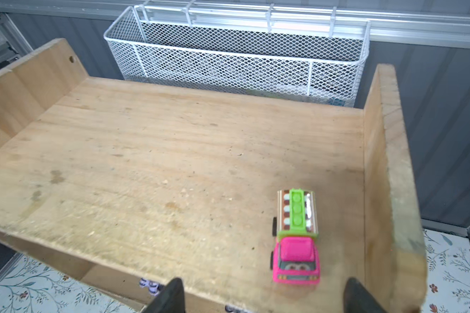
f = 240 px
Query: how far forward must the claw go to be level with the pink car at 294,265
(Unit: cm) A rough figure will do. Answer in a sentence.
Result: The axial distance from the jaws to the pink car at 294,265 is 4 centimetres.
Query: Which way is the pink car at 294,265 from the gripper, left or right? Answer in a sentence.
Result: Aligning the TCP with the pink car at 294,265 requires a shift to the right.
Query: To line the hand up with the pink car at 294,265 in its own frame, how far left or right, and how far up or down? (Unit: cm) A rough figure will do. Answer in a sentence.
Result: Aligning the claw with the pink car at 294,265 in the gripper's own frame takes 2 centimetres right and 3 centimetres down.
